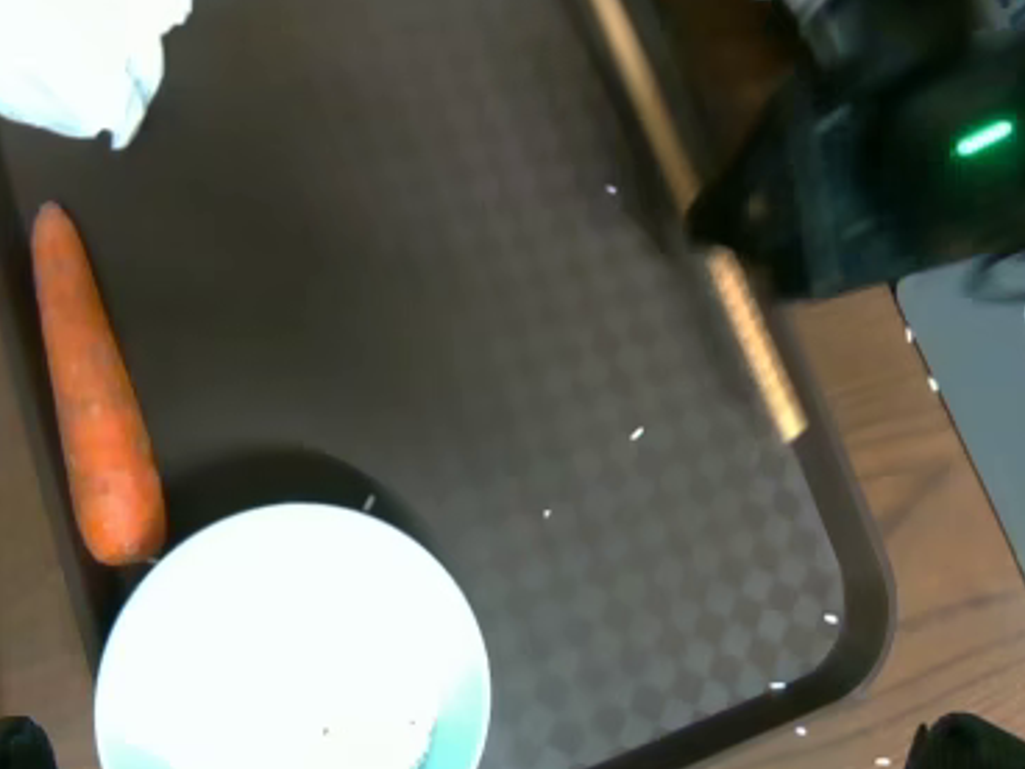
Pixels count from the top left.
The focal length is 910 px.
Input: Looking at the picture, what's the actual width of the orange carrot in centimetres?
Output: 2.4
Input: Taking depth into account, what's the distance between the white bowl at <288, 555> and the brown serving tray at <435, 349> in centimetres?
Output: 10.9
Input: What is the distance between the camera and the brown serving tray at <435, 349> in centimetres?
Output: 36.4
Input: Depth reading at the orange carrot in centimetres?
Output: 30.1
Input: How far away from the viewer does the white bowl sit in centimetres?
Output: 29.9
